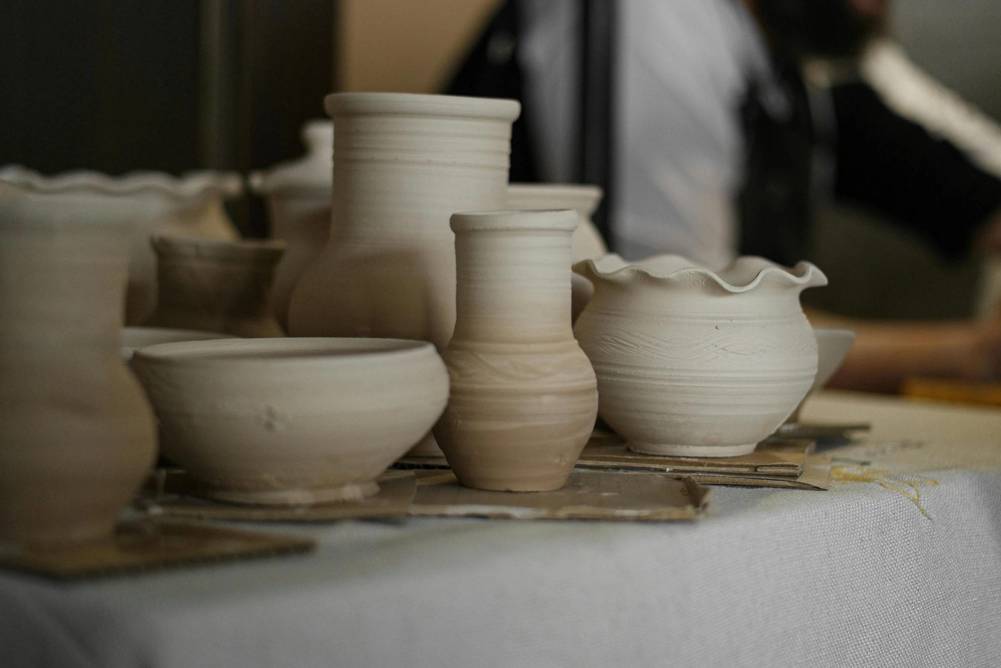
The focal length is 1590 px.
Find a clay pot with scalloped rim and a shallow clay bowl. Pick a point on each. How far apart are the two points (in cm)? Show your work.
Clay pot with scalloped rim: at (698, 349), depth ≈ 106.1 cm
Shallow clay bowl: at (290, 414), depth ≈ 88.9 cm
Difference across the image ≈ 25.2 cm
Depth difference = 106.1 - 88.9 = 17.2 cm
Total distance = sqrt(difference across the image^2 + depth difference^2) = sqrt(25.2^2 + 17.2^2) = 30.5 cm
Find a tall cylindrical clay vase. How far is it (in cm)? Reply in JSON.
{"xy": [402, 213], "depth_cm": 108.6}
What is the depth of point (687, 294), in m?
1.067
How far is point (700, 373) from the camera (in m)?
1.060
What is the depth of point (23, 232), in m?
0.833
